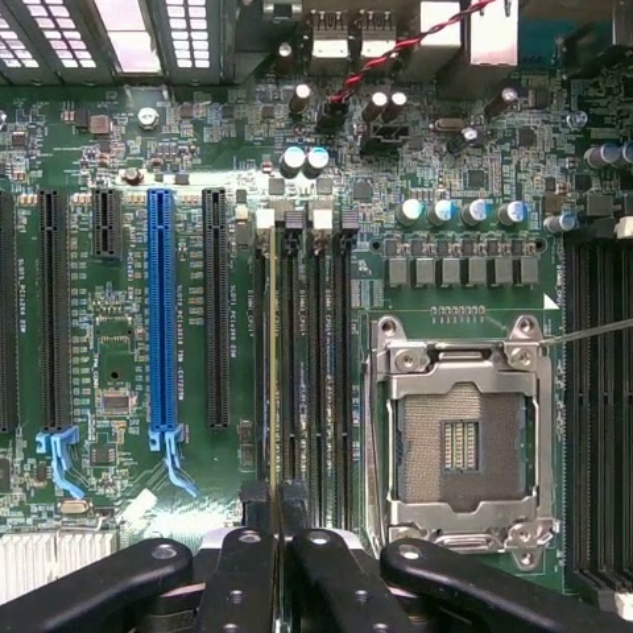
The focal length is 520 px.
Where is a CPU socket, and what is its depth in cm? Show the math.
Position in the image: (462, 442)
Opposite edges: (380, 445), (551, 439)
Size in pixels = sqrt((551 - 380)^2 + (445 - 439)^2) = 171 px
True size ≈ 7.0 cm
Depth = focal length * true size / size in pixels = 520 * 7.0 / 171 = 21.3 cm
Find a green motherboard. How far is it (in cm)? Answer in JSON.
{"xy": [127, 173], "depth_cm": 20.0}
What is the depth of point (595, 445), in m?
0.206
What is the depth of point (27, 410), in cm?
19.9
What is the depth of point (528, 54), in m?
0.201
